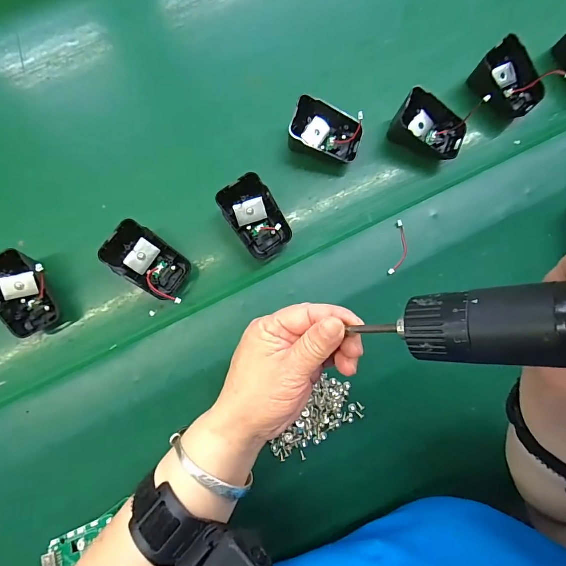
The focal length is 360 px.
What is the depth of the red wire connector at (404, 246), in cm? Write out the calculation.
Edges: (401, 219), (391, 275)
Physical size ≈ 5.3 cm
Apparent size = sqrt((401 - 391)^2 + (275 - 219)^2) = 57 px
Depth = focal length * physical size / apparent size = 360 * 5.3 / 57 = 33.5 cm
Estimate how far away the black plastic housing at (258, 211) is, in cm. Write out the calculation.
Edges: (233, 183), (278, 253)
Physical size ≈ 7.5 cm
Apparent size = sqrt((278 - 233)^2 + (253 - 183)^2) = 83 px
Depth = focal length * physical size / apparent size = 360 * 7.5 / 83 = 32.5 cm
